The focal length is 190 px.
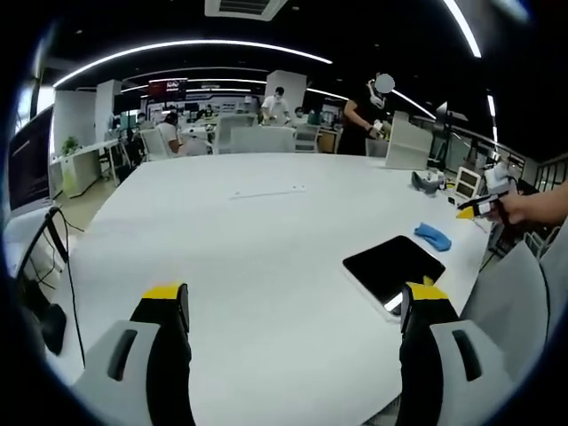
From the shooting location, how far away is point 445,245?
1.295ft

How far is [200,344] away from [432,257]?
1.661 feet

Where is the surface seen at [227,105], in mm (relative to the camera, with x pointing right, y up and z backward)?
(-1933, 3234, -4848)

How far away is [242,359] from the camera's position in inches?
6.73

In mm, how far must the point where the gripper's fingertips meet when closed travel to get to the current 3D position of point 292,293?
175

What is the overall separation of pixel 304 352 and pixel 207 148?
2.123 metres

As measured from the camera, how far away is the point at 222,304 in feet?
0.793

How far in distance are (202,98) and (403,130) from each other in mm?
5685

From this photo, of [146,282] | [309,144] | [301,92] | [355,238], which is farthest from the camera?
[301,92]

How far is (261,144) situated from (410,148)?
3.653 ft

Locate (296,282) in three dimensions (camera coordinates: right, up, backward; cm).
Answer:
(1.0, -12.0, -30.1)

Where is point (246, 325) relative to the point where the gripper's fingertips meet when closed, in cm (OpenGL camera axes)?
(-5.9, -10.6, -9.5)

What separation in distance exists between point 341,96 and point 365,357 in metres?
5.887

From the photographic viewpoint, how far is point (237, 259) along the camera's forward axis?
0.334 meters

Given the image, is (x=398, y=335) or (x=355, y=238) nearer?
(x=398, y=335)

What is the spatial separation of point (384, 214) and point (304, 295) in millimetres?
418

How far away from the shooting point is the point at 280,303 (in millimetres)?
260

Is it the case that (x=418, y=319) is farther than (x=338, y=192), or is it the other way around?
(x=338, y=192)

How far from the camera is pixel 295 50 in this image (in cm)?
281.6

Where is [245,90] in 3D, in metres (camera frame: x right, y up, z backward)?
(-1.395, 3.703, -4.767)

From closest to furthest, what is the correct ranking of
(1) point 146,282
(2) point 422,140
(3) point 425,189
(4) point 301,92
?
(1) point 146,282 → (3) point 425,189 → (2) point 422,140 → (4) point 301,92

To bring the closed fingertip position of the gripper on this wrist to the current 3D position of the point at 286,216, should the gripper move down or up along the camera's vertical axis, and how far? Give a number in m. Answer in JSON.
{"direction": "up", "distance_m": 0.038}

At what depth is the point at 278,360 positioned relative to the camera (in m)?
0.176

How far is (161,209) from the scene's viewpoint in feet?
1.491

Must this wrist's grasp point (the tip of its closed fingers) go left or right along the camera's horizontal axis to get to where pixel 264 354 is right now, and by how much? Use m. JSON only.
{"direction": "left", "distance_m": 0.031}

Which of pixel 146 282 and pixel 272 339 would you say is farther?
pixel 146 282

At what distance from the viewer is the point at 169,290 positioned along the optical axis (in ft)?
0.266
